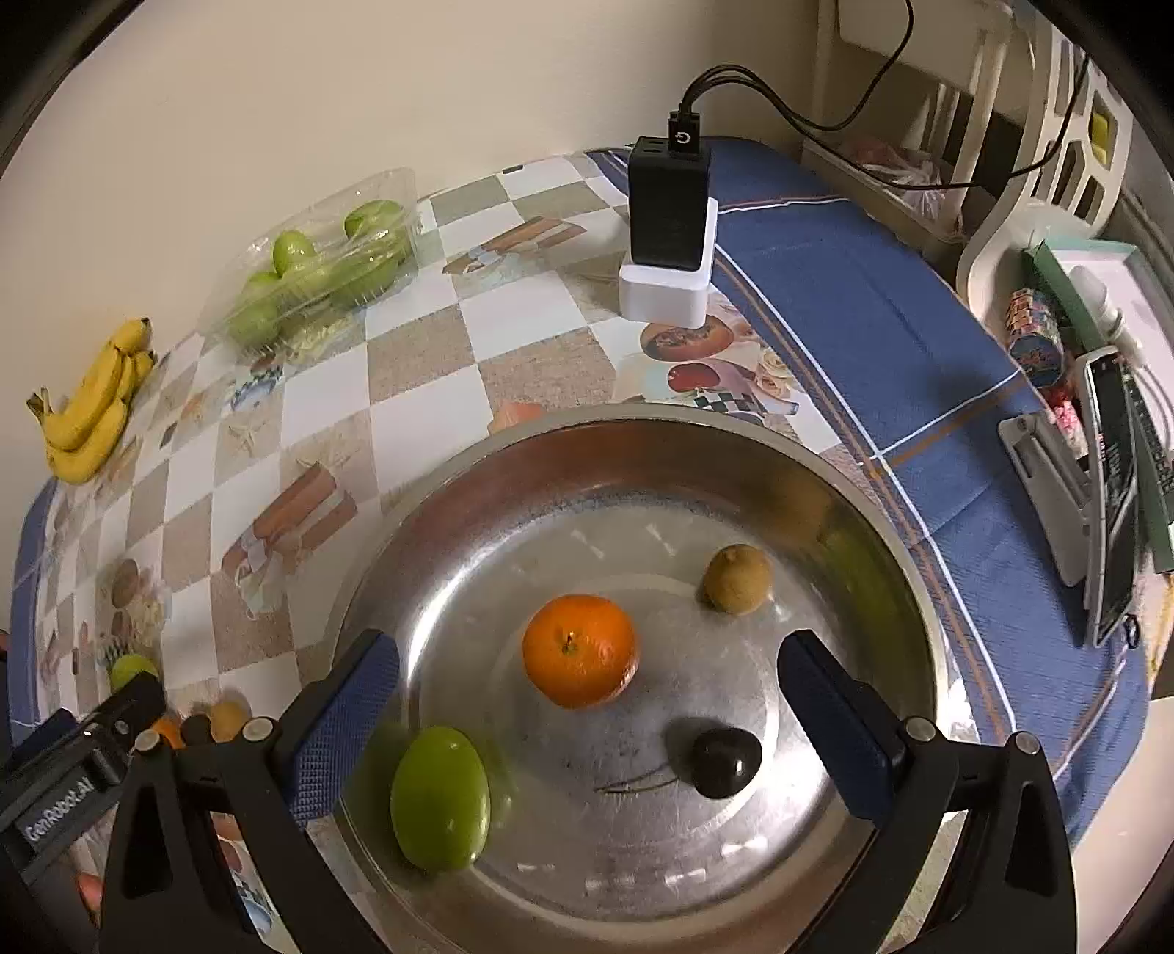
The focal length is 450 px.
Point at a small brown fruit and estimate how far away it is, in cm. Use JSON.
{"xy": [738, 578], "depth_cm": 15.2}
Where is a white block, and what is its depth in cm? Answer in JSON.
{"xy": [664, 295], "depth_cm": 21.4}
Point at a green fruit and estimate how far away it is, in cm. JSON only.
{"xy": [439, 797], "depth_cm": 12.2}
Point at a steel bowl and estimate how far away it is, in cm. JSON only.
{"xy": [910, 588], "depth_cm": 12.9}
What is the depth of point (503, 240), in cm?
28.2
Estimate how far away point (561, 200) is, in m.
0.301
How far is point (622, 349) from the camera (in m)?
0.226
